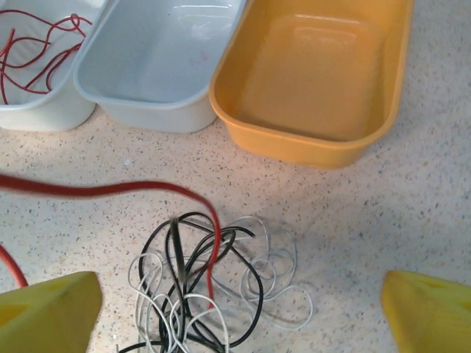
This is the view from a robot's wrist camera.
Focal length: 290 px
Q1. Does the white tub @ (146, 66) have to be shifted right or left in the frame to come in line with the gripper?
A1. right

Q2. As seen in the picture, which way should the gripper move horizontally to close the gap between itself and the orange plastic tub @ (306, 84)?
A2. right

